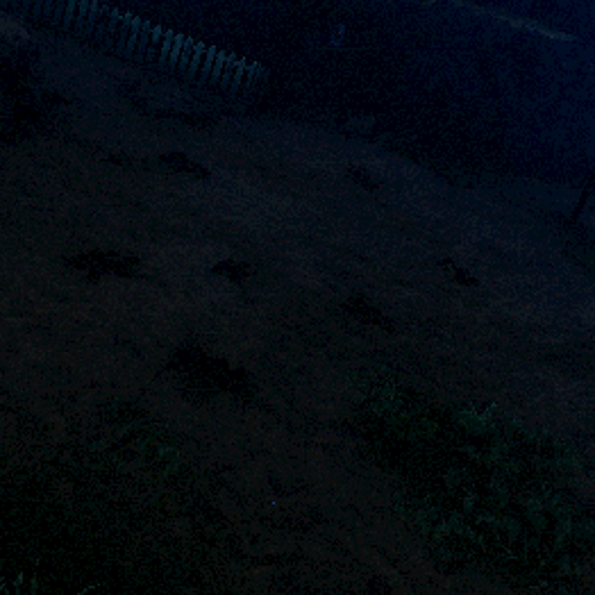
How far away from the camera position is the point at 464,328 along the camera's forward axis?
9688 mm

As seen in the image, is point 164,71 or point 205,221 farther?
point 164,71

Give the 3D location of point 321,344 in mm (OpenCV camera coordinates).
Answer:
(277, 468, 8067)

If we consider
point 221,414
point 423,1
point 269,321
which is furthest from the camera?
point 423,1

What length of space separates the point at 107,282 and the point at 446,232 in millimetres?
7034

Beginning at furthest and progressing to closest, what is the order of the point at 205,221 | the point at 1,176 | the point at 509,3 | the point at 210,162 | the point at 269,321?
the point at 509,3
the point at 210,162
the point at 205,221
the point at 1,176
the point at 269,321

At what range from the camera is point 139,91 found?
45.2 ft

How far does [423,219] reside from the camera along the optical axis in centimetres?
1318

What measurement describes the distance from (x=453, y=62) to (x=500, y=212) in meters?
4.75

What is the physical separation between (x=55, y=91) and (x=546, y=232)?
10120 mm

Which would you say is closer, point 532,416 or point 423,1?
point 532,416

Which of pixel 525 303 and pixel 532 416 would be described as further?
pixel 525 303

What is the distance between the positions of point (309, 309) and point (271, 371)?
1465 mm

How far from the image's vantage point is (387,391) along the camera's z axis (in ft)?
24.9

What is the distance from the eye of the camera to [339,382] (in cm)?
757

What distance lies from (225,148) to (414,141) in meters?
5.67

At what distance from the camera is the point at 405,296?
9827 mm

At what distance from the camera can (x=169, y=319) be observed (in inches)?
297

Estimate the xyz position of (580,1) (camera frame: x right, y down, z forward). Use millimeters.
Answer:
(8787, -9187, 20907)

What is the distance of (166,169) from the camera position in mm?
11173

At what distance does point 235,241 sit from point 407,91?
30.9 ft

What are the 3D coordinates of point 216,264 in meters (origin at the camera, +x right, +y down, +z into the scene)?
(-0.94, -0.43, 8.77)

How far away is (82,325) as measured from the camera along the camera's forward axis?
704cm
